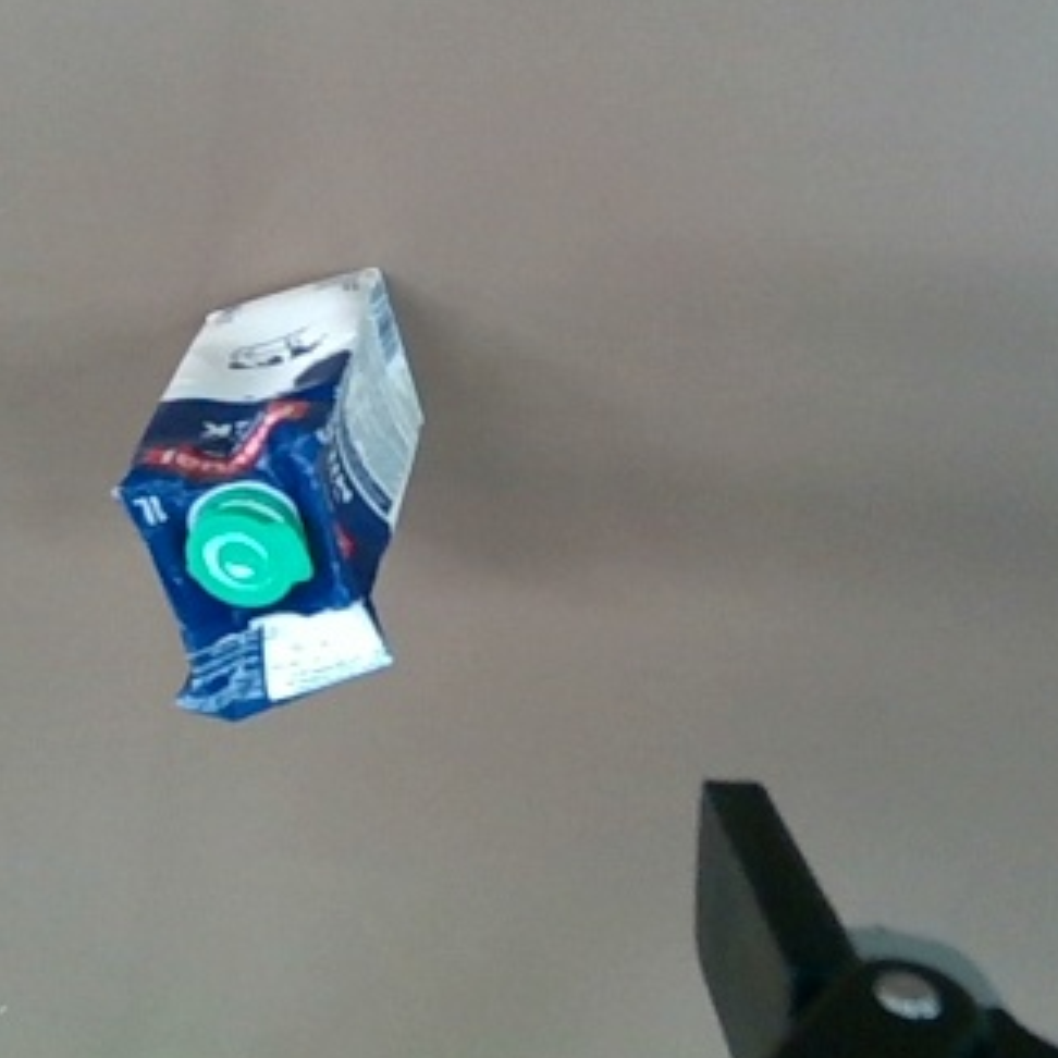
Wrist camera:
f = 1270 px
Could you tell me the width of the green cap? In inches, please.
1.3 inches.
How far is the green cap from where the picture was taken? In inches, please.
13.3 inches.
